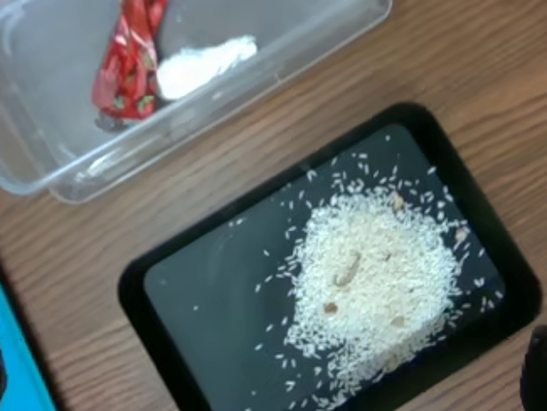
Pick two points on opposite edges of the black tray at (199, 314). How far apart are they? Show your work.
Actual size ≈ 28.4 cm
Edge pixels: (172, 391), (487, 200)
Size in pixels = sqrt((487 - 172)^2 + (391 - 200)^2) = 368 px
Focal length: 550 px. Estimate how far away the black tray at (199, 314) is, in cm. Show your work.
Distance = focal length * actual size / size in pixels = 550 * 28.4 / 368 = 42.4 cm
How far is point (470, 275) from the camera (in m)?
0.432
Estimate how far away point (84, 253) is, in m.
0.441
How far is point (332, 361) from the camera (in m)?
0.426
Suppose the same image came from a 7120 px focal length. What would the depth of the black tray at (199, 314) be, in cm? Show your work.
Distance = focal length * actual size / size in pixels = 7120 * 28.4 / 368 = 549.5 cm
